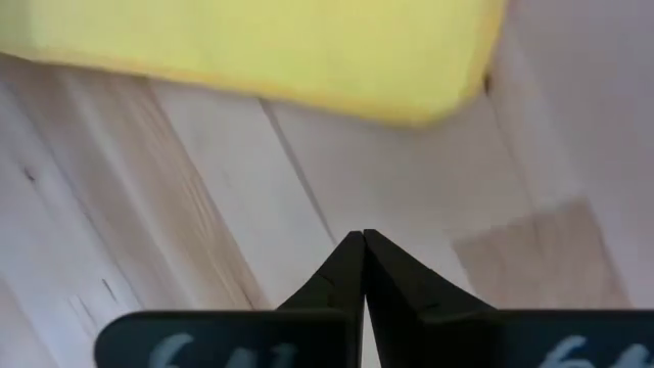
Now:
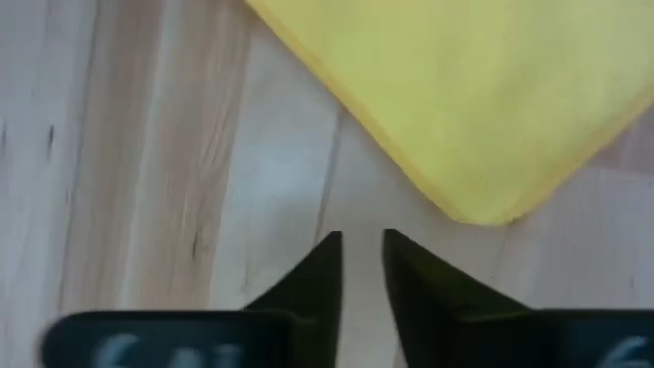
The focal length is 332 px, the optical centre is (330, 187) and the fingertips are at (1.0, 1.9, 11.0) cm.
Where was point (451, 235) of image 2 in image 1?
[437, 148]
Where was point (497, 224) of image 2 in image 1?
[470, 96]
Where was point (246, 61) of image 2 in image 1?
[169, 121]
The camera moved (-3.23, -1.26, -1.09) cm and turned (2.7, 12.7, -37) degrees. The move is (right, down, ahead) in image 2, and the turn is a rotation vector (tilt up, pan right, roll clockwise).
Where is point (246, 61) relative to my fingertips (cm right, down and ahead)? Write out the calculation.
Same point in image 1: (169, 121)
Lens distortion: small
Corrected for the turn = (169, 121) rotated by (-2.7, -12.7, 37) degrees = (155, 13)
Shift in x = 155 − 246 = -91 px
Pixels from centre = 155 − 330 = -175 px
Depth = (focal length × move right − pixels from centre × move ahead) / shift = (332 × (-3.23) − (-175) × (-1.09)) / (-91) = (-1072.36 − 190.75) / (-91) = -1263.11 / (-91) = 13.9 cm
Right of the camera = (x − centre x) × depth / focal length = (246 − 330) × 13.9 / 332 = -3.5 cm
Down from the camera = (y − centre y) × depth / focal length = (61 − 187) × 13.9 / 332 = -5.3 cm
From the fingertips = (right, down, depth) − fingertips = (-3.5, -5.3, 13.9) − (1.0, 1.9, 11.0) = (-4.5, -7.2, 2.9) cm
Between the fingers? no
